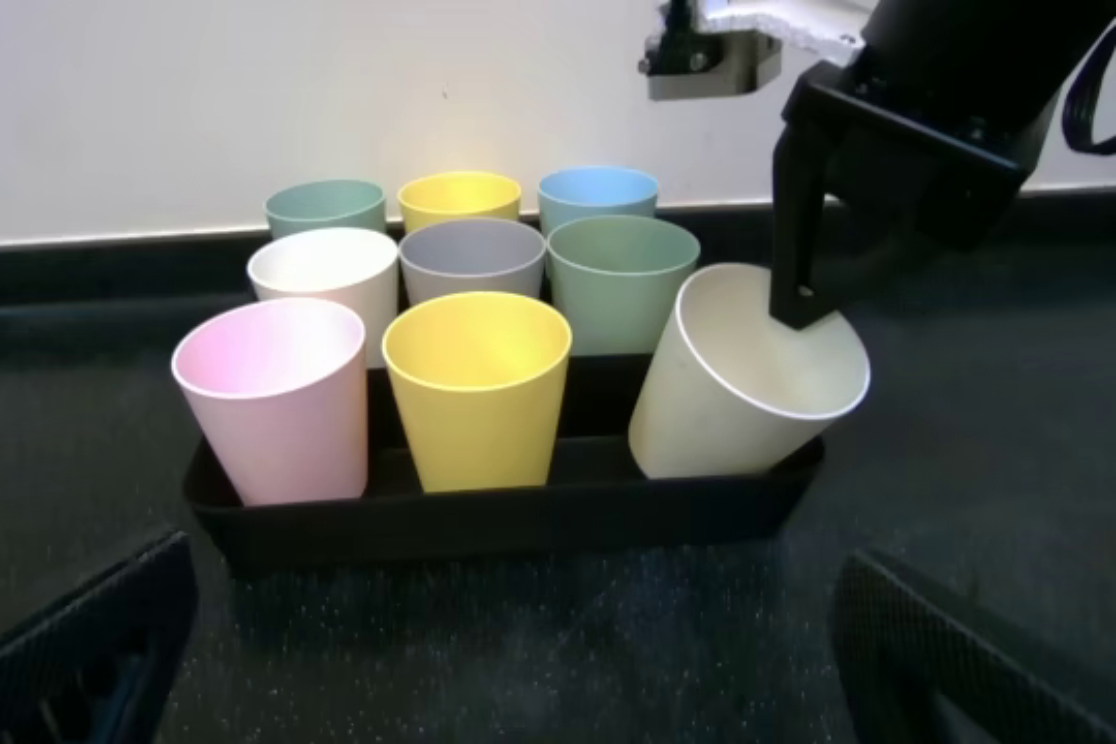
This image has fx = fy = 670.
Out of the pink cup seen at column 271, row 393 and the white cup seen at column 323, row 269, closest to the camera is the pink cup.
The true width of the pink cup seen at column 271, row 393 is seven centimetres.
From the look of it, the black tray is twenty-seven centimetres from the camera.
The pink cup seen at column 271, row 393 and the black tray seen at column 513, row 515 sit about eleven centimetres from each other.
